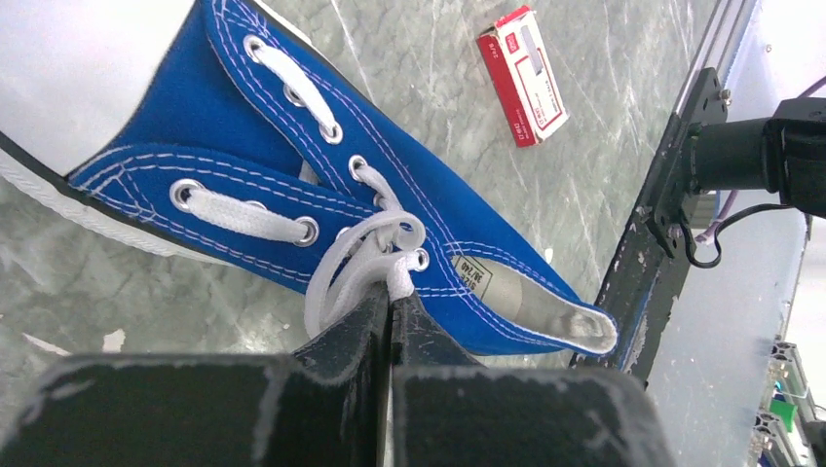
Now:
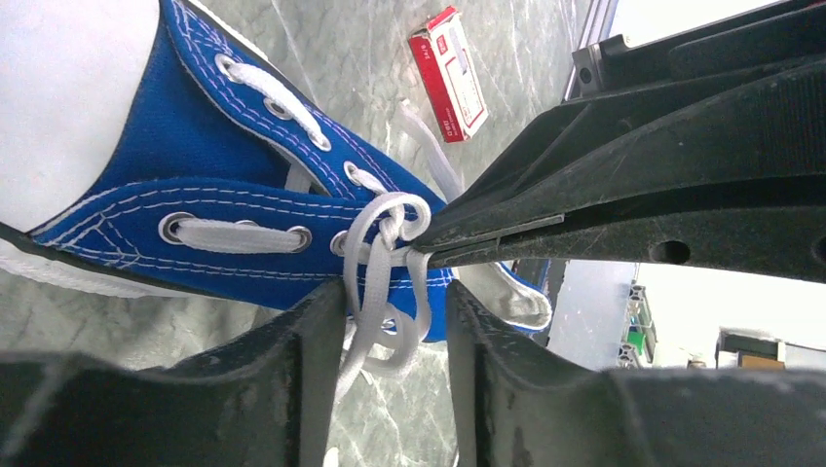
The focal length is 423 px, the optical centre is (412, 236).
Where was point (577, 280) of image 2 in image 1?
[689, 321]
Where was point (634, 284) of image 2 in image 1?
[779, 340]
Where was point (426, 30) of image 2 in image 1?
[494, 28]
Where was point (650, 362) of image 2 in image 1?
[806, 444]
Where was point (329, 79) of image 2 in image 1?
[386, 74]
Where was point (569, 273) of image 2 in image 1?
[677, 311]
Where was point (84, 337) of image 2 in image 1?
[128, 288]
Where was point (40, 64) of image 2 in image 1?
[80, 30]
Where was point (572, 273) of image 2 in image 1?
[681, 312]
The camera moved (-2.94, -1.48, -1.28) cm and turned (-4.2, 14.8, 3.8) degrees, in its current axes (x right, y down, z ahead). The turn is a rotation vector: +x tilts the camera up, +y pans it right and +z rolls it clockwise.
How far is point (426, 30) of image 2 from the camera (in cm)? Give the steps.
Same point in image 1: (494, 28)
Lens distortion: small
Without the rotation = (494, 28) rotated by (4.2, -14.8, -3.8) degrees = (369, -11)
Shift in x = 369 - 426 = -57 px
Pixels from centre = 369 - 412 = -43 px
Depth = (focal length × move right - pixels from centre × move ahead) / shift = (423 × (-2.94) - (-43) × (-1.28)) / (-57) = (-1243.62 - 55.04) / (-57) = -1298.66 / (-57) = 22.8 cm
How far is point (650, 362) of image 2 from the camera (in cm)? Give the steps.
Same point in image 1: (806, 444)
Lens distortion: small
Without the rotation = (806, 444) rotated by (4.2, -14.8, -3.8) degrees = (640, 357)
Shift in x = 640 - 650 = -10 px
Pixels from centre = 640 - 412 = 228 px
Depth = (focal length × move right - pixels from centre × move ahead) / shift = (423 × (-2.94) - 228 × (-1.28)) / (-10) = (-1243.62 - (-291.84)) / (-10) = -951.78 / (-10) = 95.2 cm
